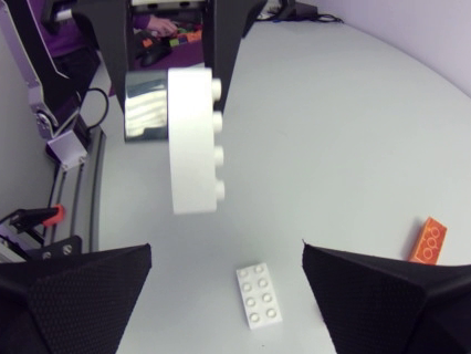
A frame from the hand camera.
| the white brick range from camera (inches) | 9 |
